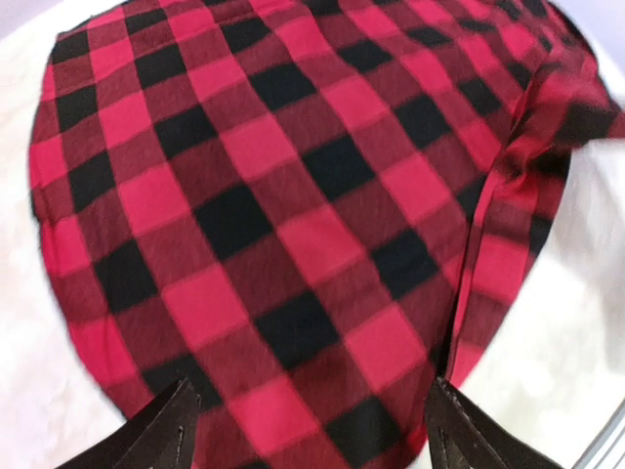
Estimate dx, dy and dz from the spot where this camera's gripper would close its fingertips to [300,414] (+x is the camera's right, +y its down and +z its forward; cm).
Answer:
(-0.6, 5.6, 8.1)

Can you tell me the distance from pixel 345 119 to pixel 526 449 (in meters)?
0.224

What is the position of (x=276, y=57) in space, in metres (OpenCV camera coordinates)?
(-0.027, -0.141, 0.248)

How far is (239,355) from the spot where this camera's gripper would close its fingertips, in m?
0.100

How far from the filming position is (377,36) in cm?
26.7

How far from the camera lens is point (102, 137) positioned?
21.6cm

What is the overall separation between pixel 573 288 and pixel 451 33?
0.269m

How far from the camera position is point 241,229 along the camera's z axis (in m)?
0.204

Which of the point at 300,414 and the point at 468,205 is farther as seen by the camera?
the point at 468,205

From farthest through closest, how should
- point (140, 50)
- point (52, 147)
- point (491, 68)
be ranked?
point (491, 68) → point (140, 50) → point (52, 147)

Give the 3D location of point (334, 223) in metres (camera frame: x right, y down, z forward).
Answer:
(0.015, -0.004, 0.209)

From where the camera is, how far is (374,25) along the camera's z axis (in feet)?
0.895

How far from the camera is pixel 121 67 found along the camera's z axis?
235 millimetres

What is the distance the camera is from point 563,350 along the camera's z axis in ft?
0.649

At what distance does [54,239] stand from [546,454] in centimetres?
40.2

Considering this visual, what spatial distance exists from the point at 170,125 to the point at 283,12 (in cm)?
15.7

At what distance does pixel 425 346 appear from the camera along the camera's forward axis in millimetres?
191

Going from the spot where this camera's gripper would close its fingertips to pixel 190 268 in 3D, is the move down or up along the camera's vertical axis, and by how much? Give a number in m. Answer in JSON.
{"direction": "up", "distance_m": 0.029}

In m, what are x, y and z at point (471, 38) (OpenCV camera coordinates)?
(0.168, -0.199, 0.281)

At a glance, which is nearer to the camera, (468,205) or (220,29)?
(468,205)

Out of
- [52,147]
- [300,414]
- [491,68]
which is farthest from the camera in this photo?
[491,68]

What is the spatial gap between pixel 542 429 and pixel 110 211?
13.93 inches

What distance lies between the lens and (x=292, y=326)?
0.188m

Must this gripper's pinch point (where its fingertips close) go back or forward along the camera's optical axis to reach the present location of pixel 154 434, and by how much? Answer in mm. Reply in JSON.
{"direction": "back", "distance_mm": 29}

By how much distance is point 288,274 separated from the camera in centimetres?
19.7

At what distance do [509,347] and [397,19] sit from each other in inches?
12.25

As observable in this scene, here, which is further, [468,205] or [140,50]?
[140,50]
